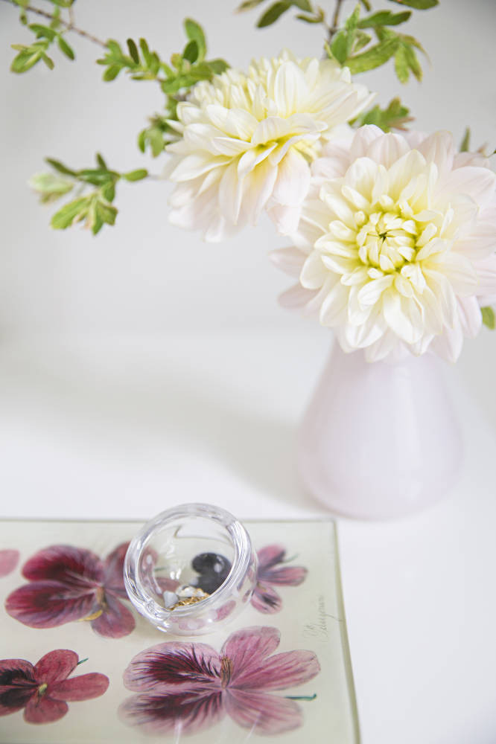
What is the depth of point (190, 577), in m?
0.390
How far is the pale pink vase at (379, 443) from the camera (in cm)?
43.0
